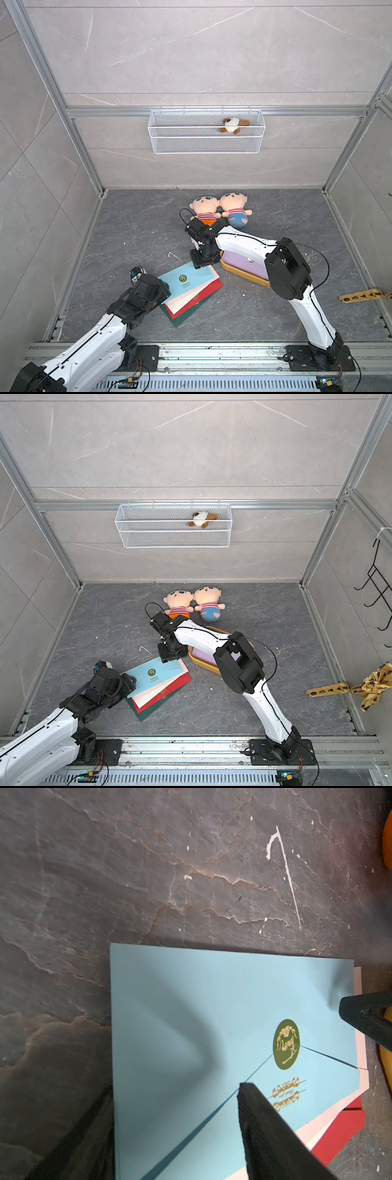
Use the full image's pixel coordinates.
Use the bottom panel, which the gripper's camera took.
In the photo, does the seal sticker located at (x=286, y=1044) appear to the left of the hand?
no
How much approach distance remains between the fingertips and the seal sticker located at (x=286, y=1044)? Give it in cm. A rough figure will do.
5 centimetres or so.
